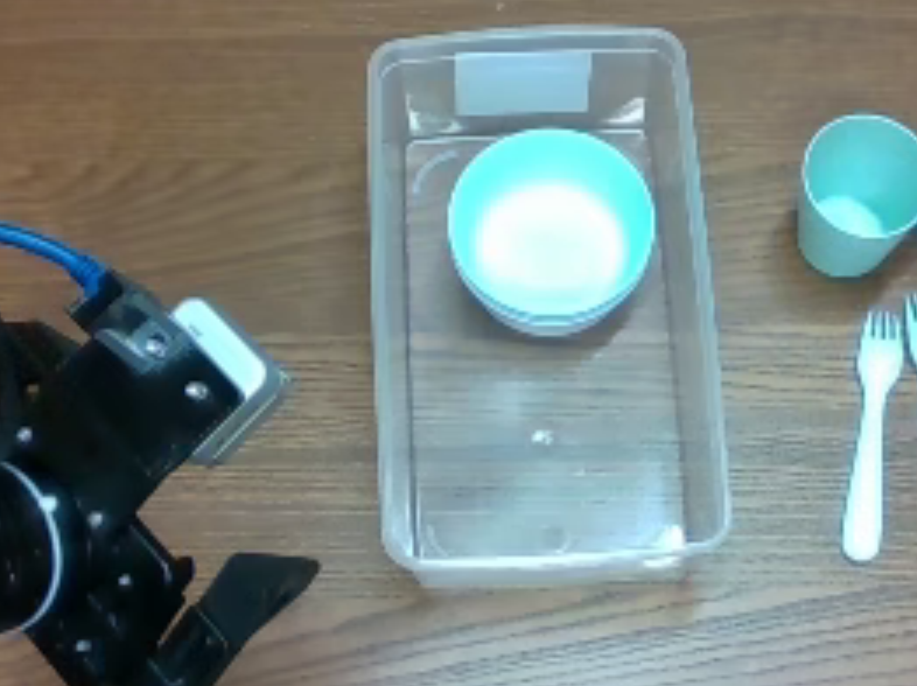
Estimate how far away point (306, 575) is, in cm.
58.1
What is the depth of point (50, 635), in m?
0.536
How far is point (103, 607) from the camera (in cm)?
52.2
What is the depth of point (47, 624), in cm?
53.6
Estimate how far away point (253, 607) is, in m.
0.525
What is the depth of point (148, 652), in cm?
54.1
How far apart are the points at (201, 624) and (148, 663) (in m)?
0.029
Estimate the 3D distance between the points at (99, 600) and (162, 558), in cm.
3.2
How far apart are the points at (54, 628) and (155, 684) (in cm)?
3.9
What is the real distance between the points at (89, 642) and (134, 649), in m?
0.016
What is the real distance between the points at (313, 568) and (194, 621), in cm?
6.7
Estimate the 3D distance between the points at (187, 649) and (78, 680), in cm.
3.7
